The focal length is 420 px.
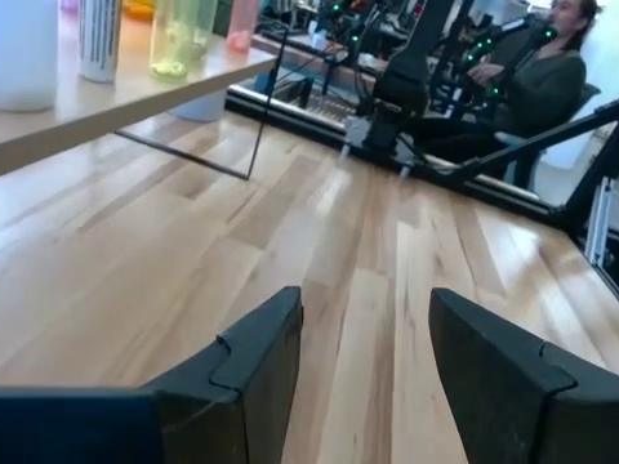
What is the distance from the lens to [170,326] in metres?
0.289

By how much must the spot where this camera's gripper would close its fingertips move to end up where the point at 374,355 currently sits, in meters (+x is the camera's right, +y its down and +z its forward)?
(0.034, 0.076, 0.213)

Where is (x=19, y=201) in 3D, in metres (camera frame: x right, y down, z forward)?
(-0.240, -0.025, 0.359)

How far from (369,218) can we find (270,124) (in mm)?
314

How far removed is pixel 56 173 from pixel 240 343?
16.40 inches

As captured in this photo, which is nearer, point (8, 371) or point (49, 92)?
point (49, 92)

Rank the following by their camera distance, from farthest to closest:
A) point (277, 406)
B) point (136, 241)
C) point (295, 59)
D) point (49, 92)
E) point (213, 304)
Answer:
point (295, 59) → point (136, 241) → point (213, 304) → point (49, 92) → point (277, 406)

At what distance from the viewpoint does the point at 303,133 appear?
0.745m

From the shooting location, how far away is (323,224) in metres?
0.480

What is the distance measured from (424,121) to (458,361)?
0.706m

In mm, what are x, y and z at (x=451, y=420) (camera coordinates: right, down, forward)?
(100, 133, 285)

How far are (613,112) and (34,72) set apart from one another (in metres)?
0.754

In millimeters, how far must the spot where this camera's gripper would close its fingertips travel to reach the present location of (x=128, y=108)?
159

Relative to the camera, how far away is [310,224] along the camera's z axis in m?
0.472

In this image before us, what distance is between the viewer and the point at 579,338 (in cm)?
42.7

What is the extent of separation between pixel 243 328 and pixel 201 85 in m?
0.235

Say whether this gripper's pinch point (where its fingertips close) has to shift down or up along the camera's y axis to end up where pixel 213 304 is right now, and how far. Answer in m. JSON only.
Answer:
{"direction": "down", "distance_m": 0.035}

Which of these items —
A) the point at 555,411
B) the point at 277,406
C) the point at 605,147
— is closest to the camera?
the point at 555,411

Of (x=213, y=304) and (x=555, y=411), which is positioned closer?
(x=555, y=411)

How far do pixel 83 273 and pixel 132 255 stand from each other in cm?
4.0

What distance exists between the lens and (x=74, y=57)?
238 mm

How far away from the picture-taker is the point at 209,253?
0.375 m

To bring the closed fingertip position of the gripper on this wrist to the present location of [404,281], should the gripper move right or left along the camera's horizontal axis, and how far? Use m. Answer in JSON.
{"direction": "right", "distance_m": 0.081}

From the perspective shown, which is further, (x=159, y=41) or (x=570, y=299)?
(x=570, y=299)

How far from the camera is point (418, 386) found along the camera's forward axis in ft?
1.002

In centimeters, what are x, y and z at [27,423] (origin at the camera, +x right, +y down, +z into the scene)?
(-2.3, 1.6, 3.6)

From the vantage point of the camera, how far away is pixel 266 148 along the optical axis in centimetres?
63.6
